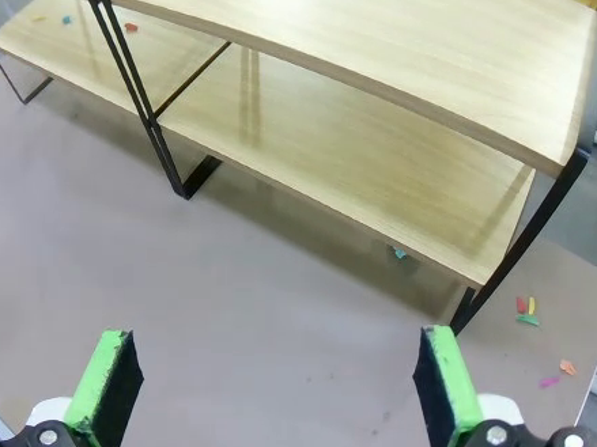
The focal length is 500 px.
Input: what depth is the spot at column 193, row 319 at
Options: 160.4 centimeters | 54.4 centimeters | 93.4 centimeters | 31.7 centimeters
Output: 54.4 centimeters
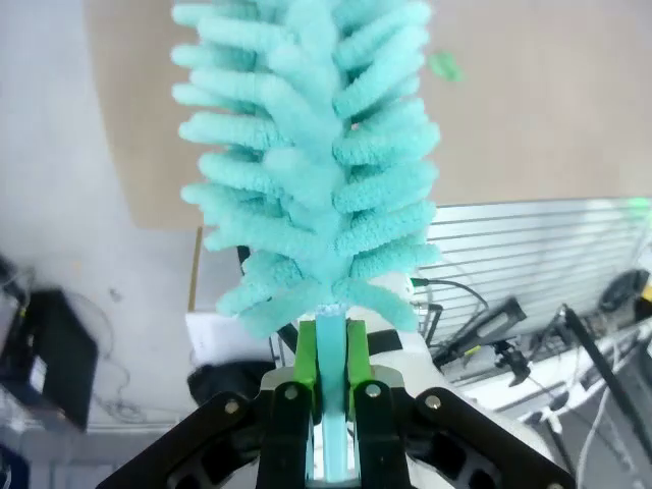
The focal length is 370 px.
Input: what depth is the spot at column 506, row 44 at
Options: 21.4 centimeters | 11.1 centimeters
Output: 21.4 centimeters
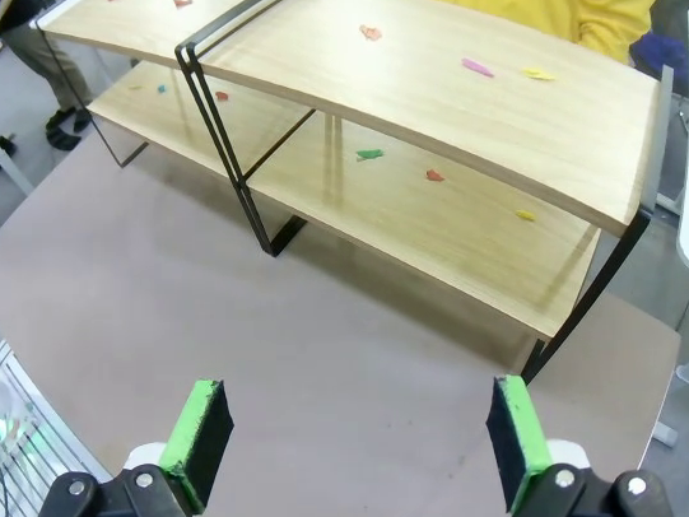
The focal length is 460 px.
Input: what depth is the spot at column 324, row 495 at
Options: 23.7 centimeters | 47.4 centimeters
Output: 47.4 centimeters
